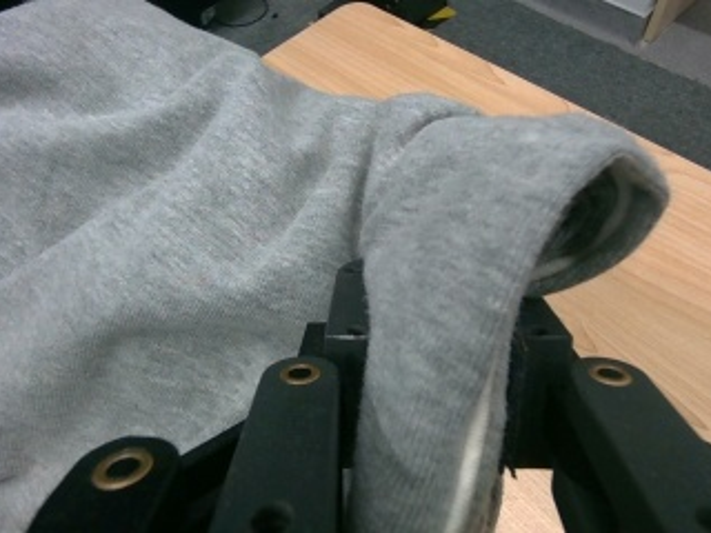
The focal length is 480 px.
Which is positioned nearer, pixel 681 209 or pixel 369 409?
pixel 369 409

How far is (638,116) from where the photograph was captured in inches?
46.16

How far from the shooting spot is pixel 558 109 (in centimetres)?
41.2

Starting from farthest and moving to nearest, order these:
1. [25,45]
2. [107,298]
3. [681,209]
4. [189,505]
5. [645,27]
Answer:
[645,27] > [681,209] > [25,45] > [107,298] > [189,505]

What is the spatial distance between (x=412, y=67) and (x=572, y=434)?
45.3cm

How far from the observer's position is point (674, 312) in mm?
306

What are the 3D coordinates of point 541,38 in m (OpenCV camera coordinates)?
(0.545, -0.669, 1.379)

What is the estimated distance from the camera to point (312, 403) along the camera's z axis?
6.5 centimetres

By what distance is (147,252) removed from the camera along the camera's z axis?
12.0cm

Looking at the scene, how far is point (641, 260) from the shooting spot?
0.33 metres

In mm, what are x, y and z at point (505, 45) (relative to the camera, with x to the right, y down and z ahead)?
(440, -648, 1383)

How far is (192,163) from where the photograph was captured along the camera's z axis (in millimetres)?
135

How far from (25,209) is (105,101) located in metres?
0.04

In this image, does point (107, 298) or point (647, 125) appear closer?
point (107, 298)

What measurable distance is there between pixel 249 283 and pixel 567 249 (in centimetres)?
7.4

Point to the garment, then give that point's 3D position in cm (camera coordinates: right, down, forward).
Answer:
[447,300], at (1.4, 0.5, 7.1)

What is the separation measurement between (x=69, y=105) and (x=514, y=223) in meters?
0.13

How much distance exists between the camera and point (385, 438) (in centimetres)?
7.0
